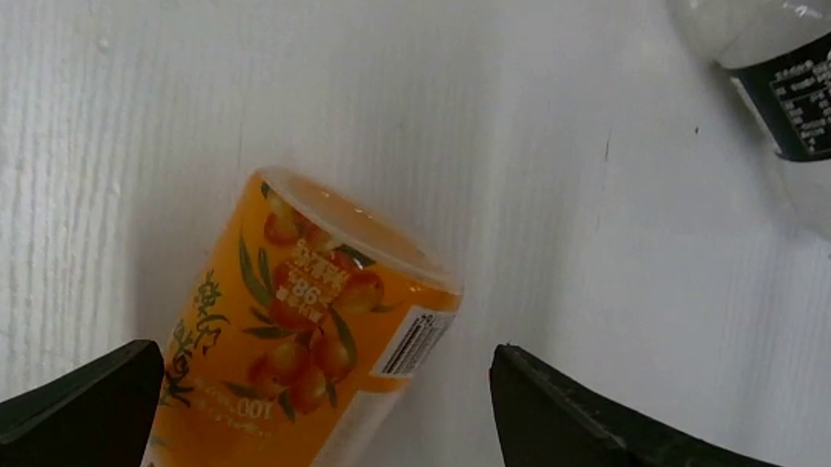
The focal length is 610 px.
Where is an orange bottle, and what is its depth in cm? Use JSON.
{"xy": [317, 308], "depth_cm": 13.3}
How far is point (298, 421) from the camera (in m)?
0.140
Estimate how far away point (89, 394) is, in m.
0.110
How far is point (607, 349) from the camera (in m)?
0.234
